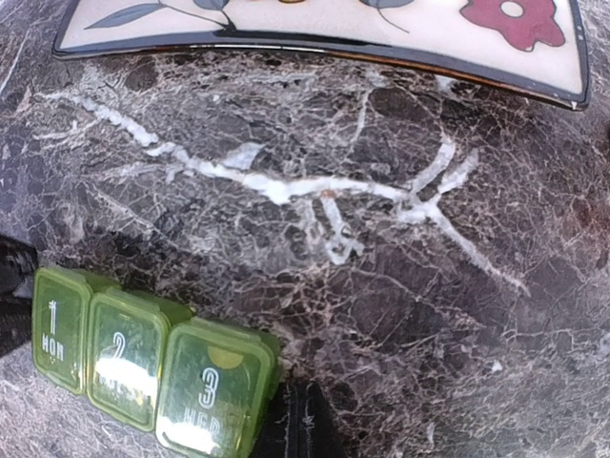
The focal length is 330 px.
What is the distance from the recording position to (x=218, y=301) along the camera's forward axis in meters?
0.102

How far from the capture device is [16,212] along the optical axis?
0.393 feet

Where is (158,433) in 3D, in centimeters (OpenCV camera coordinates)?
(-3.9, 5.8, 7.5)

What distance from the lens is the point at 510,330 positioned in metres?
0.087

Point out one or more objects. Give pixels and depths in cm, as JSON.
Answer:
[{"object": "floral tray", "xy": [400, 29], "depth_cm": 8.3}]

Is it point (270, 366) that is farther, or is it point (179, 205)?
point (179, 205)

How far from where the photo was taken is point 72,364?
0.270 ft

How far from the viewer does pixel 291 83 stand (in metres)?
0.102

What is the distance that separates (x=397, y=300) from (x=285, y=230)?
40 mm

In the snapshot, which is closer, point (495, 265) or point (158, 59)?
point (495, 265)

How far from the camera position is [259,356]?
74 millimetres

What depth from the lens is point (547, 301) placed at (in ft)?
0.282

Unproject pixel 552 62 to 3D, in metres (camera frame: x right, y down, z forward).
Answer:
(0.083, -0.054, 0.073)

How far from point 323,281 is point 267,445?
0.050 m

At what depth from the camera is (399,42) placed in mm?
81

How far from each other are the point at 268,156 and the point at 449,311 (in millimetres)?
75

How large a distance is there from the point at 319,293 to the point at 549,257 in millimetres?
79
